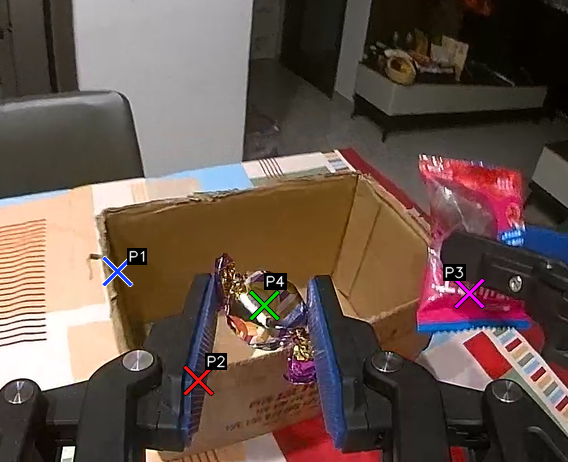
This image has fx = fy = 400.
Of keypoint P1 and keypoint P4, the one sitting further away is keypoint P1.
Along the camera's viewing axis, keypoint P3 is 150 millimetres out.
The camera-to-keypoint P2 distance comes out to 84 millimetres.
